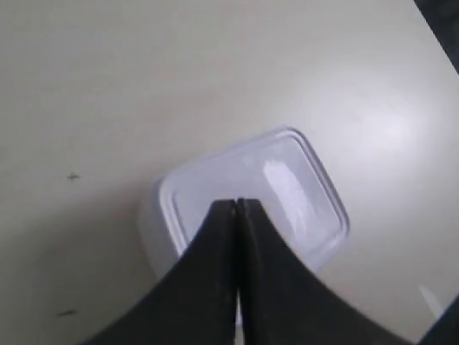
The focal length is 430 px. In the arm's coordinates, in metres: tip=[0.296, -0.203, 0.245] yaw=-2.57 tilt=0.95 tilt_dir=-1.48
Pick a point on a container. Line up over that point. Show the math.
Container: at (294, 180)
Where the gripper would land: (40, 288)
Offset right in the image: about 0.198 m
Offset up in the image: about 0.099 m
Image right, in the arm's axes = (cos(yaw), sin(yaw)) = (cos(-2.57), sin(-2.57)) = (-0.841, -0.541)
Image up, in the arm's axes = (-sin(yaw), cos(yaw)) = (0.541, -0.841)
Move = offset right * image right + offset up * image up = 0.198 * (-0.841, -0.541) + 0.099 * (0.541, -0.841) = (-0.113, -0.190) m
Target = tip + move = (0.296, -0.203) + (-0.113, -0.190) = (0.183, -0.393) m
Length of the move = sqrt((-0.113)^2 + (-0.190)^2) = 0.221 m
Lined up before the move (within 0.02 m)? 0.221 >= 0.02, so no
